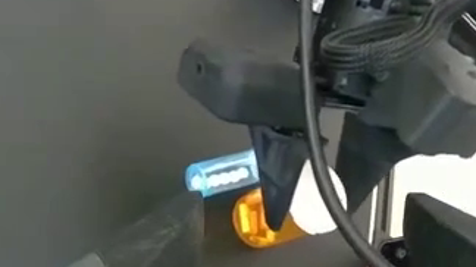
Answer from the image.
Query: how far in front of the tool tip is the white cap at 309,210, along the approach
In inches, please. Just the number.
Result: 5.8
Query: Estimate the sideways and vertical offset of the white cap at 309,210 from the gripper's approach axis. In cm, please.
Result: right: 1.6, then down: 8.3
